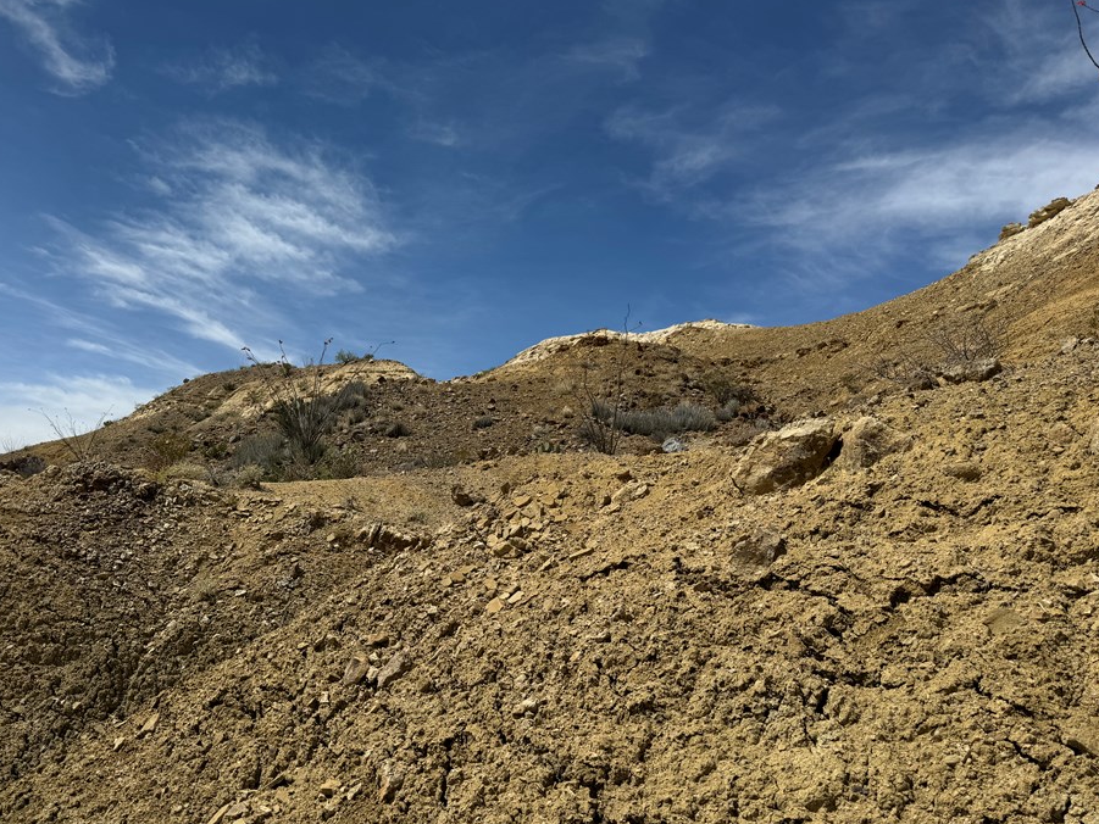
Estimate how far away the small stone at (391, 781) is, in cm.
363.7
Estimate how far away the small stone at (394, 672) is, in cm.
451.2
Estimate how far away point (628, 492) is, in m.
5.395
